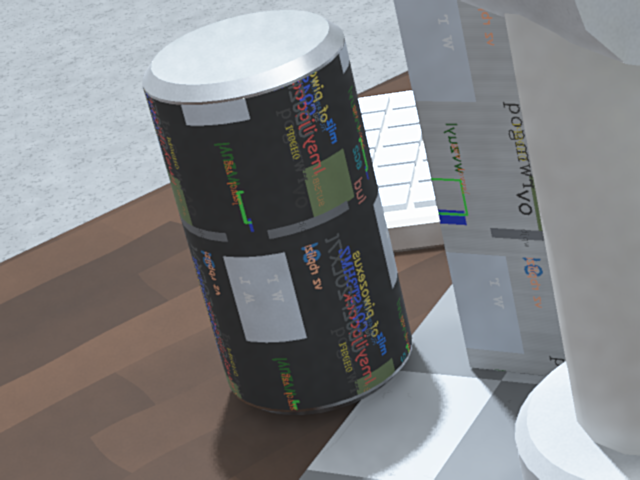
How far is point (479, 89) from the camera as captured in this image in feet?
1.651

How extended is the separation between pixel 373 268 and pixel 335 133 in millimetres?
51

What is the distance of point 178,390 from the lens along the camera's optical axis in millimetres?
595

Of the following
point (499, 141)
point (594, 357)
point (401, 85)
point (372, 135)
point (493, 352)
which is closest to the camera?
point (594, 357)

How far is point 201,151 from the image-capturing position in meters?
0.514

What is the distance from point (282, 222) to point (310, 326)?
0.038m

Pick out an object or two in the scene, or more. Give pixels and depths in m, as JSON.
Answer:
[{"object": "can", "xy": [281, 209], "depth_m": 0.519}]

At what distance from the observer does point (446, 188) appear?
1.733ft

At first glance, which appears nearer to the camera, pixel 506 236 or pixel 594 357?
pixel 594 357

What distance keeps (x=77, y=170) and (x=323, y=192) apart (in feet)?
8.889

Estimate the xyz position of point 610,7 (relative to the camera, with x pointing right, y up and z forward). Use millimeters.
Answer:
(63, 51, 364)

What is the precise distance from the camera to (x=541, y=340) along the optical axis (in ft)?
1.773

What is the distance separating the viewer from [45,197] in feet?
10.194

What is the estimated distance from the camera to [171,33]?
3.779m

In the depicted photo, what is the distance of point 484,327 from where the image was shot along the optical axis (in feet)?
1.803

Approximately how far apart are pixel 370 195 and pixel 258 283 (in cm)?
4.6

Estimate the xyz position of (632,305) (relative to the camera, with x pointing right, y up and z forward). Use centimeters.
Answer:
(7.8, -1.6, 41.8)

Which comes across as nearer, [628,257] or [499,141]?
[628,257]
